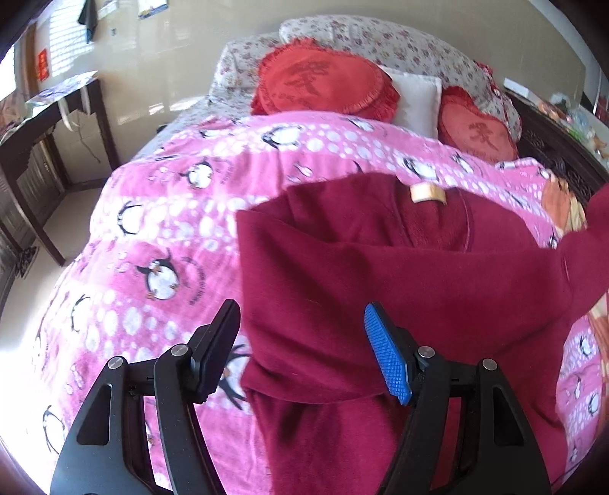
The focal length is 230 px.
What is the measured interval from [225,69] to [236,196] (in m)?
0.72

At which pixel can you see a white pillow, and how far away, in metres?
[415,99], 0.554 metres

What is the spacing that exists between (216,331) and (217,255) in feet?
0.46

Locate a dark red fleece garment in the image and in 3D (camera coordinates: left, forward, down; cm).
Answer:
[381,274], at (-6.4, 18.0, 2.0)

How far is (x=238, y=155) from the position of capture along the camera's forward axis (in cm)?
26.3

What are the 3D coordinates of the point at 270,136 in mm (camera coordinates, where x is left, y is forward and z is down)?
(40, 279, -146)

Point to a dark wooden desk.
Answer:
(39, 130)

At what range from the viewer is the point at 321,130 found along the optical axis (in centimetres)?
27.8

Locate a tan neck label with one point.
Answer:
(428, 193)

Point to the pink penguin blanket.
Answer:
(160,213)

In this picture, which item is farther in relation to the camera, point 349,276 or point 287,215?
point 287,215

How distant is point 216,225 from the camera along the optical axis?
228mm

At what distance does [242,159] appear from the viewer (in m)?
0.26

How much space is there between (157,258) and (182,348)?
0.544ft

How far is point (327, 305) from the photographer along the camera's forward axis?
0.16m

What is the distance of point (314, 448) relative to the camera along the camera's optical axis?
0.12 m

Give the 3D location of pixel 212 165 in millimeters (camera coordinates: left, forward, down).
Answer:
(106, 254, -101)

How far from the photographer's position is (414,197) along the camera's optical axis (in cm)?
22.8

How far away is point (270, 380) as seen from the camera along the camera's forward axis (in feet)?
0.45

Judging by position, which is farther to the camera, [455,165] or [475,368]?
[455,165]

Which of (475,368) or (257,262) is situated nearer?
(475,368)
